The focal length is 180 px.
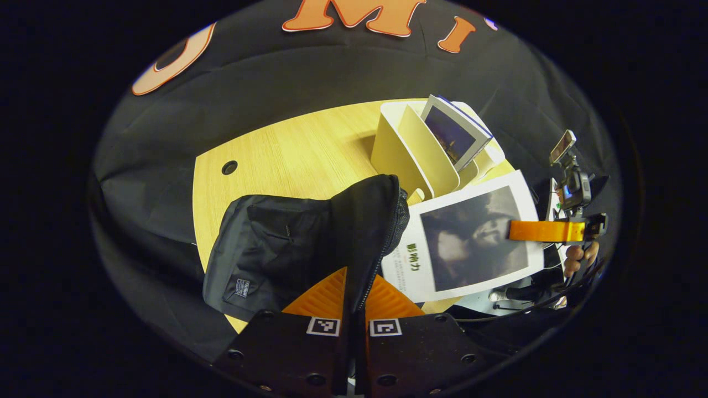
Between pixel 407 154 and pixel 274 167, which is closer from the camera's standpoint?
pixel 407 154

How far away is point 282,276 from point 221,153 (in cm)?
52.6

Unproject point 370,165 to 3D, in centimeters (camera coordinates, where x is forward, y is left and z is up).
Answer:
(48.8, -4.9, 11.9)

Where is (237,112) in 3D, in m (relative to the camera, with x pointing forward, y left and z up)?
(0.396, 0.363, 0.320)

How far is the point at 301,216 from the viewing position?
34.6 cm

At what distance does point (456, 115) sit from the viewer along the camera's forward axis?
27.6cm

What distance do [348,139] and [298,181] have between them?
22.6 centimetres

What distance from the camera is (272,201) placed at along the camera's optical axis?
0.363m

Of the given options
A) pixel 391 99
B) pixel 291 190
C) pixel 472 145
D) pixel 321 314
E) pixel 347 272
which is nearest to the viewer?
pixel 321 314

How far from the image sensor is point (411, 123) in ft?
1.209

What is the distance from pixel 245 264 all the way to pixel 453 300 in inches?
19.05

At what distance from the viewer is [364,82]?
1.616ft

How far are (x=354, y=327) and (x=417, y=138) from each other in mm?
420

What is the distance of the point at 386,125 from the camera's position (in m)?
0.328

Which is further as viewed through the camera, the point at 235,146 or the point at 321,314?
the point at 235,146

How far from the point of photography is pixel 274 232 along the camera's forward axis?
32.7 cm

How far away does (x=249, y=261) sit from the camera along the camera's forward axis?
0.956 ft

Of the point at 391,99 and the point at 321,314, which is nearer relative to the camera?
the point at 321,314

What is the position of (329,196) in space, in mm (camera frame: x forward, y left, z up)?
(432, 59, 18)

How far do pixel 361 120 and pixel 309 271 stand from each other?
22.30 inches

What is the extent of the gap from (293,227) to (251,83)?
0.462 m

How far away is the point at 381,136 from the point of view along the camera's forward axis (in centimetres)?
37.7

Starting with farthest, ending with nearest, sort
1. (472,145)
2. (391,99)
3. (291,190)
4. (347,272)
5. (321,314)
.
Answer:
(391,99) → (291,190) → (472,145) → (347,272) → (321,314)
